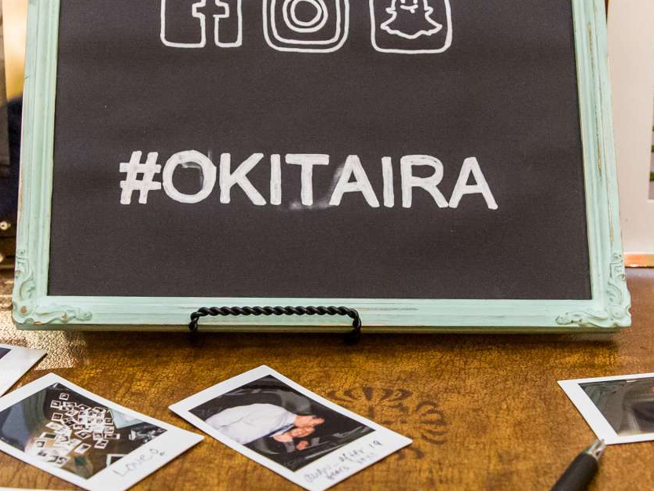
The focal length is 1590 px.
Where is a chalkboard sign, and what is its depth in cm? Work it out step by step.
Pixel: (314, 102)
Edges: (26, 91), (603, 119)
Size in pixels = √((603 − 26)² + (119 − 91)²) = 578 px
True size ≈ 25.6 cm
Distance from the camera = focal length × true size / size in pixels = 1590 × 25.6 / 578 = 70.4 cm
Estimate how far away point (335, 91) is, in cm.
70.9
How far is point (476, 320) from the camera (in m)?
0.678
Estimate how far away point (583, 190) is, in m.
0.703
